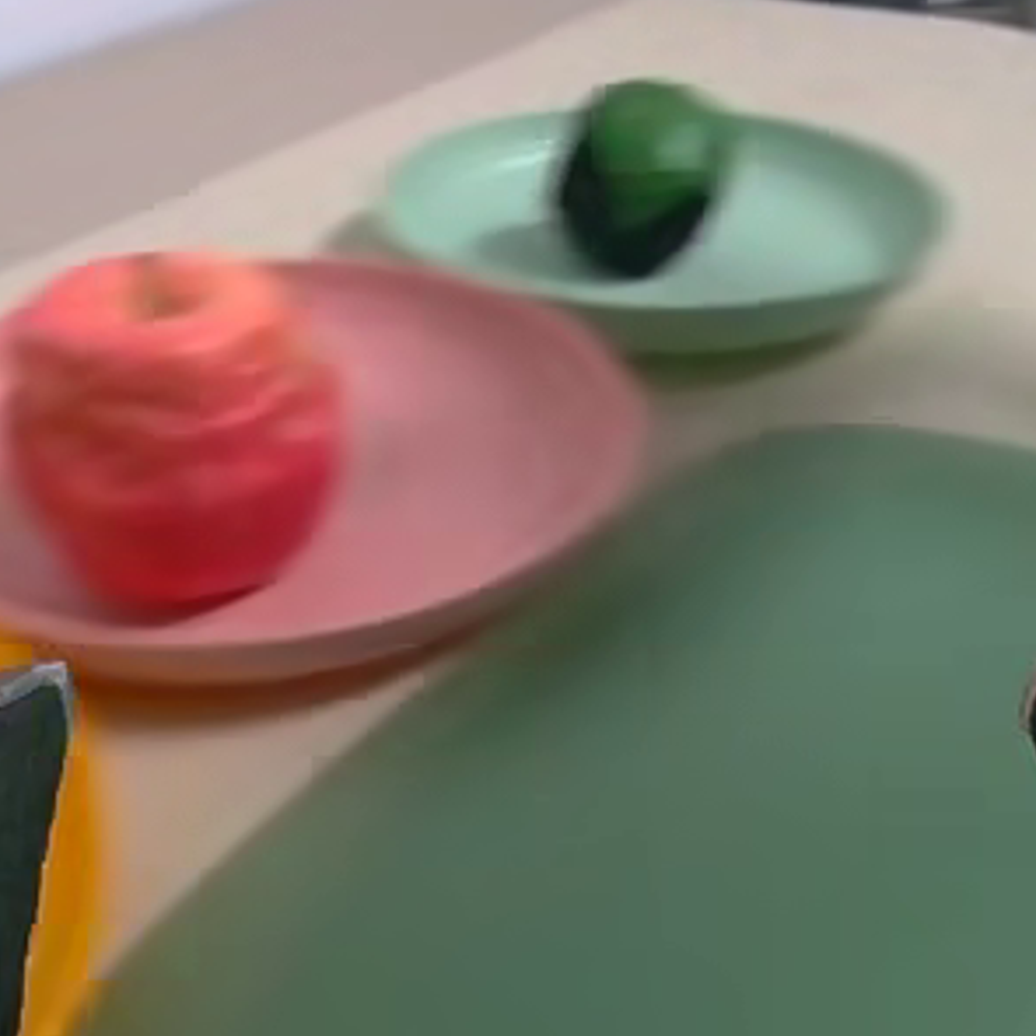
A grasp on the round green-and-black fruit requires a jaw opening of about 5.0 centimetres.
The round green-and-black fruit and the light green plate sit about 8.7 centimetres from each other.
